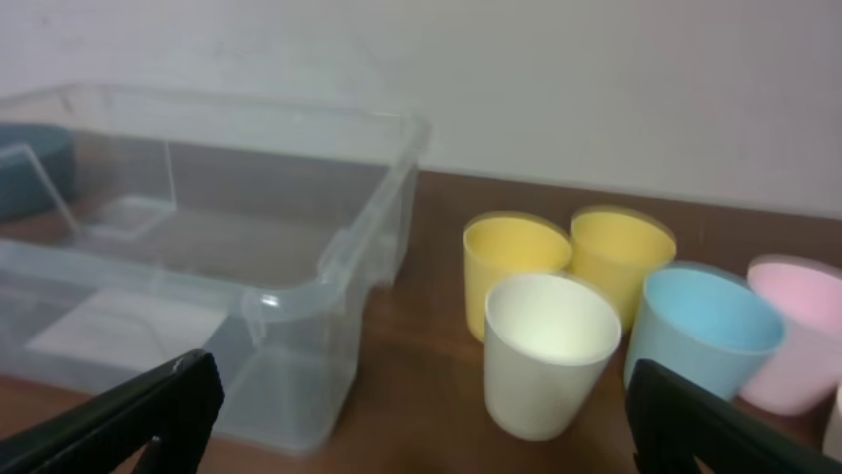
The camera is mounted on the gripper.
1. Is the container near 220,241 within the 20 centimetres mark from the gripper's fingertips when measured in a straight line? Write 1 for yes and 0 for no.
0
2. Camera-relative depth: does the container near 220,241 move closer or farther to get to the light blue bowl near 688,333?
closer
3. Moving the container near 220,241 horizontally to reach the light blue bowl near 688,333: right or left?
right
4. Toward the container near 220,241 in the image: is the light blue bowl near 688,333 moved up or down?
up
